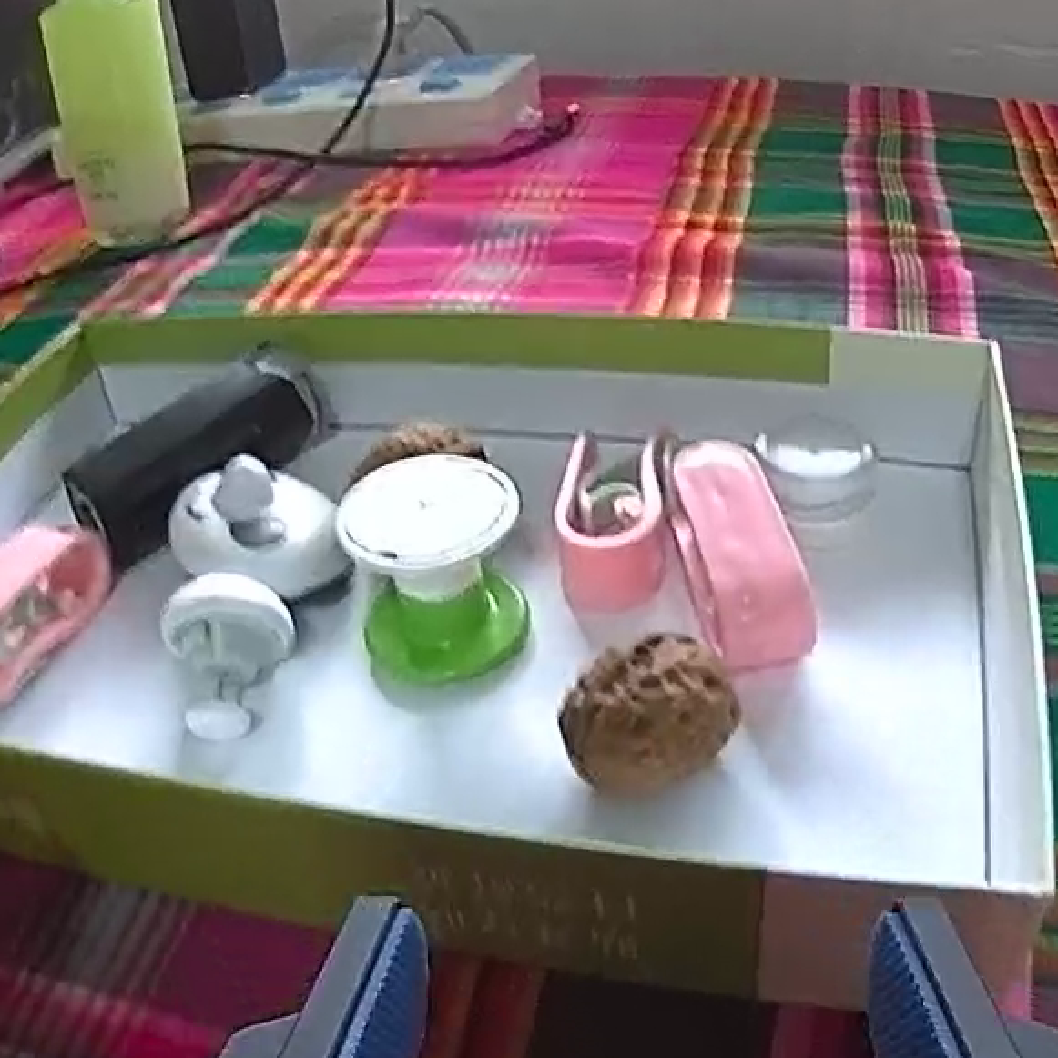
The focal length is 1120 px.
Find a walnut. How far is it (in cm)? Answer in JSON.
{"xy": [649, 711], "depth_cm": 17.7}
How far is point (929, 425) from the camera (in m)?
0.244
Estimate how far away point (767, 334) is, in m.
0.242
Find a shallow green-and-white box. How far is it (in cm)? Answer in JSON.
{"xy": [882, 769], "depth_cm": 19.4}
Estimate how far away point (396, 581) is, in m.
0.226
